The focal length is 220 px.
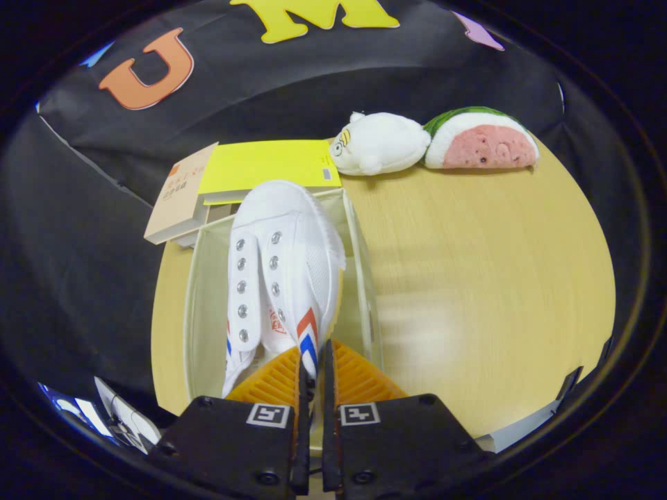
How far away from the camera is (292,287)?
0.121 meters

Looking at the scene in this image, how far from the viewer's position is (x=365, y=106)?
1.401 feet

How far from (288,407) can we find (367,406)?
28 mm

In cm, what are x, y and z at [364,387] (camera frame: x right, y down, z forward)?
(1.6, 7.2, 8.3)

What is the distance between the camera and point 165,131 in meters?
0.411

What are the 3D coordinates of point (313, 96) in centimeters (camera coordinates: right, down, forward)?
(-3.6, -41.0, 39.5)

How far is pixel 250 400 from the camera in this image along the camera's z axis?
68 millimetres

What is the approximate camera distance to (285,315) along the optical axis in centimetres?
11.7

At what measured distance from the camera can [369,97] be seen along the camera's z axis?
1.315 feet

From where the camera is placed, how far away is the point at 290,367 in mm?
100

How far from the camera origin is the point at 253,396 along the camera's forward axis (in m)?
0.071

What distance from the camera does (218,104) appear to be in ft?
1.241

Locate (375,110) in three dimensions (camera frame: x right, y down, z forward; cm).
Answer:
(11.0, -39.1, 43.5)
